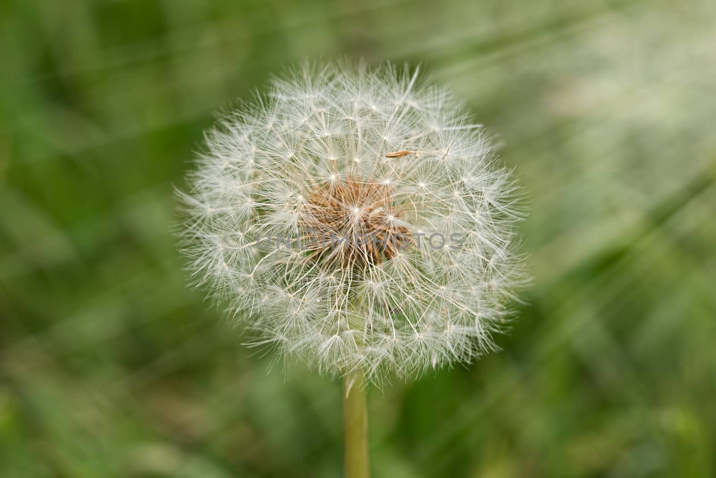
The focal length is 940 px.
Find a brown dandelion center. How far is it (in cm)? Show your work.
Location: (353, 223)
Edges: (306, 210), (407, 239)
Size in pixels = √((407 − 306)² + (239 − 210)²) = 105 px
True size ≈ 1.4 cm
Depth = focal length × true size ÷ size in pixels = 940 × 1.4 ÷ 105 = 12.5 cm
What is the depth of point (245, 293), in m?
0.123
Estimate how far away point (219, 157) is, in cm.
13.5
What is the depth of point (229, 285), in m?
0.125
